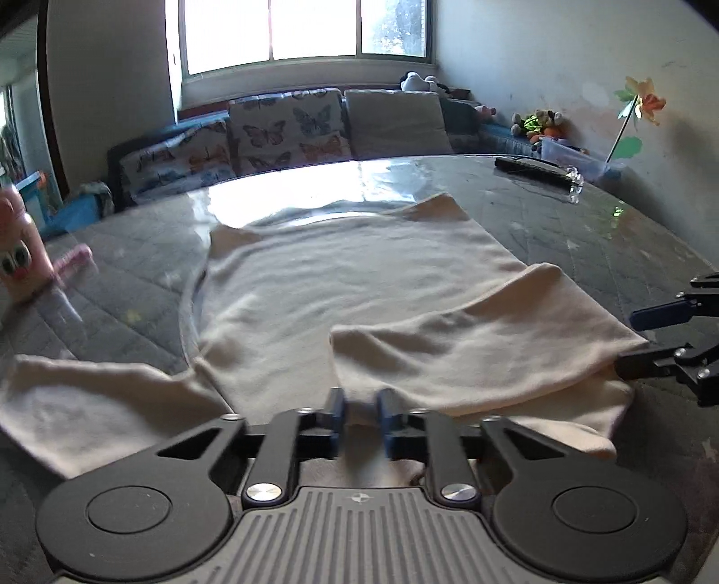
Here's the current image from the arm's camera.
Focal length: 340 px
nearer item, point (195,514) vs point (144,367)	point (195,514)
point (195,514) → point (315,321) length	7.7 in
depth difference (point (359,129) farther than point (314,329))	56.5 in
